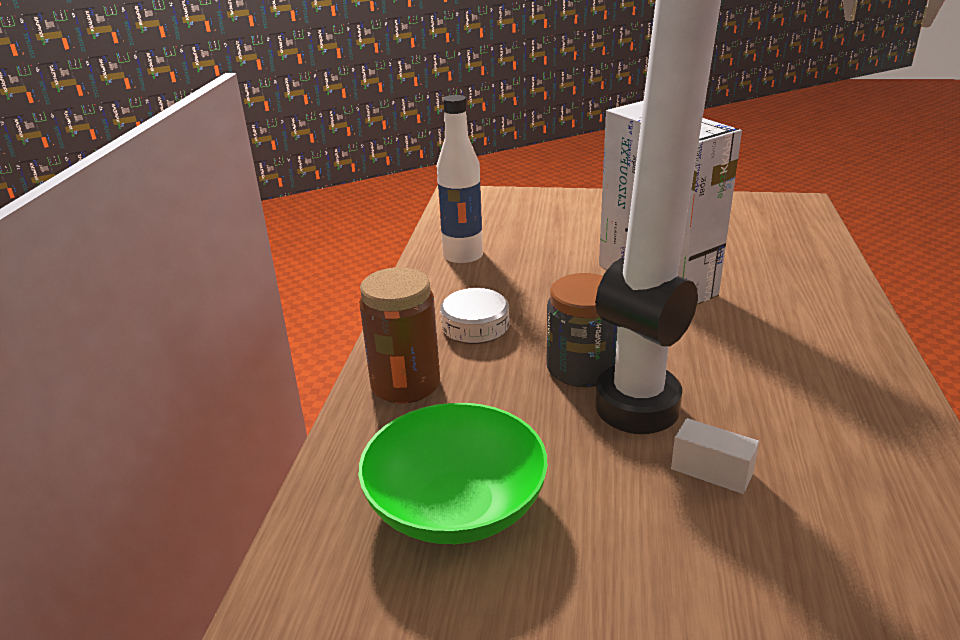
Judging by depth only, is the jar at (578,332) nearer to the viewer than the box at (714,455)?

no

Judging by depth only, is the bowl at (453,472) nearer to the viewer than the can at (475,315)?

yes

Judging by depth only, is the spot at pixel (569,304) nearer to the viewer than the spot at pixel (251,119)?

yes

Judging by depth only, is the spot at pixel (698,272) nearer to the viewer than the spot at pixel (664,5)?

no

